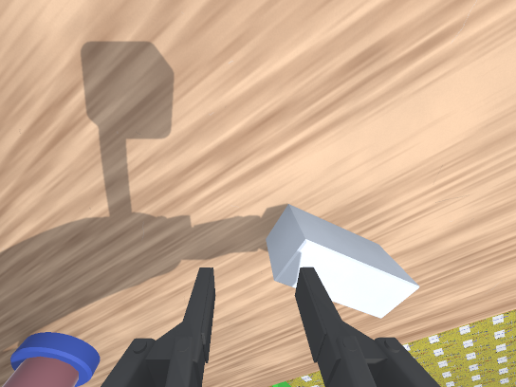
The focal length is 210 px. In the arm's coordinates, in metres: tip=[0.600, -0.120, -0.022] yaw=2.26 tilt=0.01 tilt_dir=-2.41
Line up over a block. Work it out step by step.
Block: at (337, 263)
Going straight down, the gripper lands at: (249, 220)
Gap right in the image ≈ 0.053 m
Gap up in the image ≈ -0.002 m
Image right, in the arm's axes = (cos(yaw), sin(yaw)) = (cos(2.26), sin(2.26)) = (-0.636, 0.772)
Image up, in the arm's axes = (-sin(yaw), cos(yaw)) = (-0.772, -0.636)
Move = gap right × image right + gap up × image up = 0.053 × (-0.636, 0.772) + (-0.002) × (-0.772, -0.636) = (-0.032, 0.042) m
Goal = tip + move = (0.600, -0.120) + (-0.032, 0.042) = (0.568, -0.078) m
Distance to move = √((-0.032)² + 0.042²) = 0.053 m
Already lined up (within 0.02 m)? 0.053 ≥ 0.02, so no
